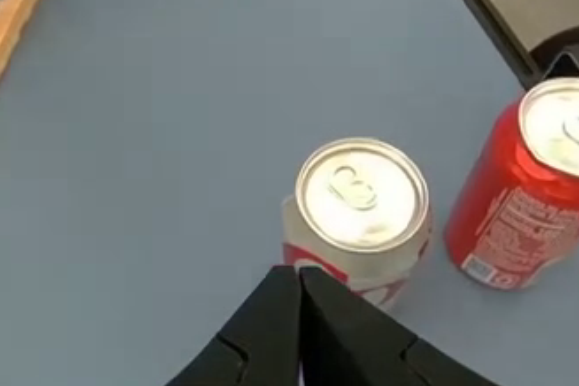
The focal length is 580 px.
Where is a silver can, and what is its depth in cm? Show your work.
Pixel: (360, 218)
Edge pixels: (295, 183), (425, 246)
Apparent size = √((425 − 295)² + (246 − 183)²) = 144 px
True size ≈ 6.0 cm
Distance = focal length × true size / apparent size = 580 × 6.0 / 144 = 24.2 cm
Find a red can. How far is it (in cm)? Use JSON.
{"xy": [549, 181], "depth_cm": 24.9}
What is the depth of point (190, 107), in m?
0.408
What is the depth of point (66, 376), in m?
0.319
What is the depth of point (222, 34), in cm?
44.2
